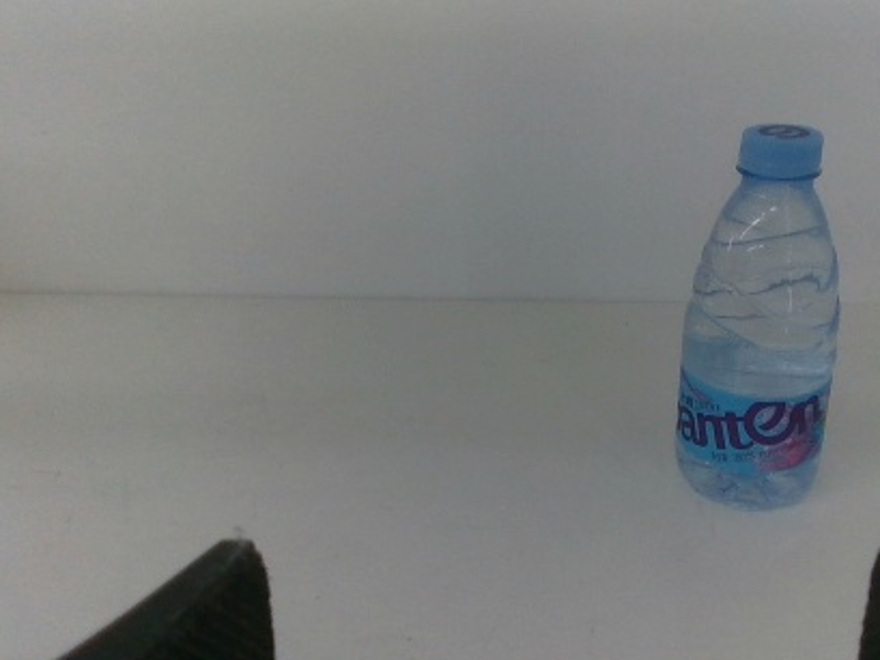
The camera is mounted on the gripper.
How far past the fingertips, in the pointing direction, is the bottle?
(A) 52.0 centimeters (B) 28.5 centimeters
(B)
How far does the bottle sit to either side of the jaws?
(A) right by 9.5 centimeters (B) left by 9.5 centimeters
(A)
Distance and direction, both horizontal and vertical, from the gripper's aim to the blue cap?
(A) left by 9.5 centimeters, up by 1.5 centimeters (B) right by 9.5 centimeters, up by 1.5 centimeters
(B)
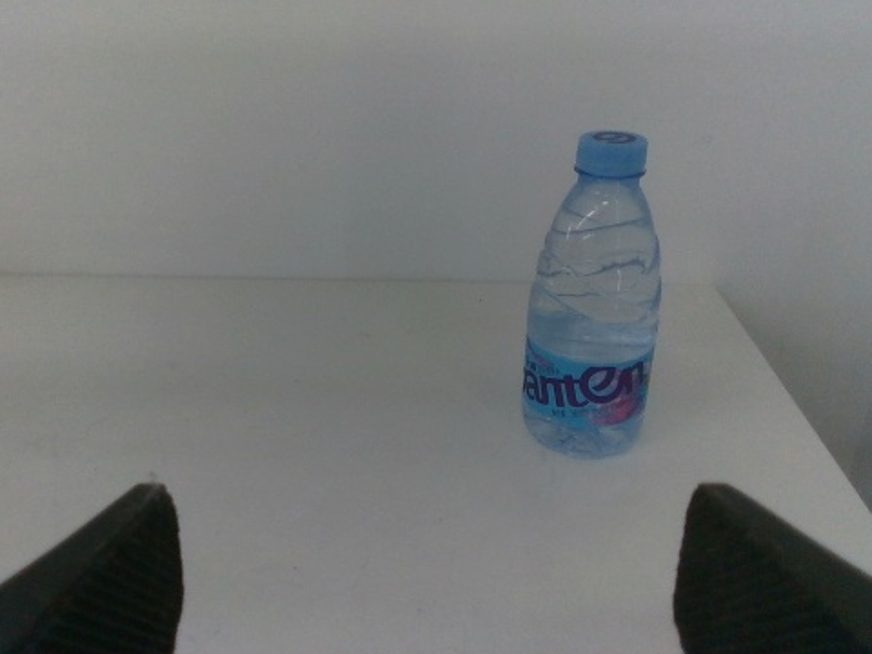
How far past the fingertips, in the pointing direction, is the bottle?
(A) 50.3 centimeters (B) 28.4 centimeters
(B)
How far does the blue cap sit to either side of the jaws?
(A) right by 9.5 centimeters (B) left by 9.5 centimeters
(A)
